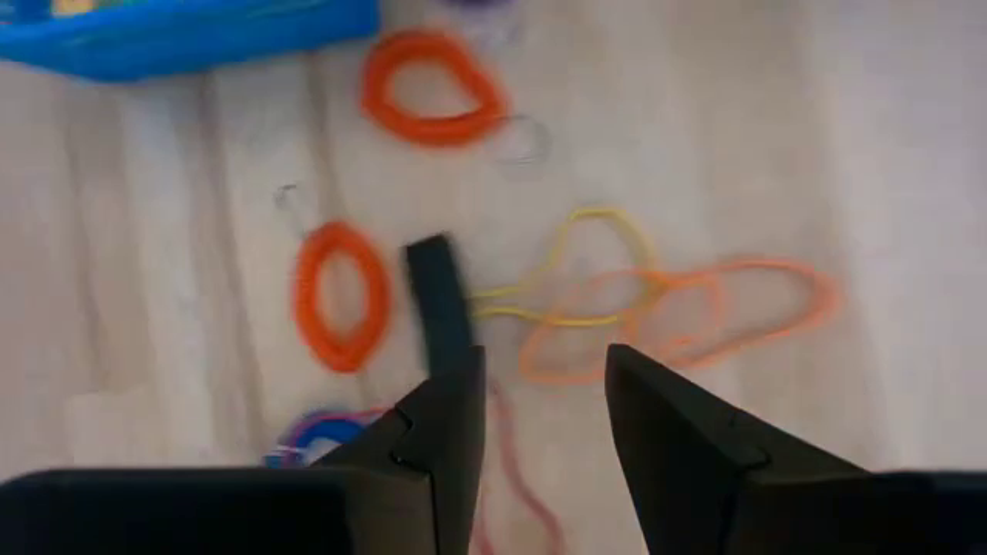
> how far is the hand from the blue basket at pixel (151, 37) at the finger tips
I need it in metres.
about 0.181 m
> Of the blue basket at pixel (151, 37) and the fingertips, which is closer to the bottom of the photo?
the fingertips
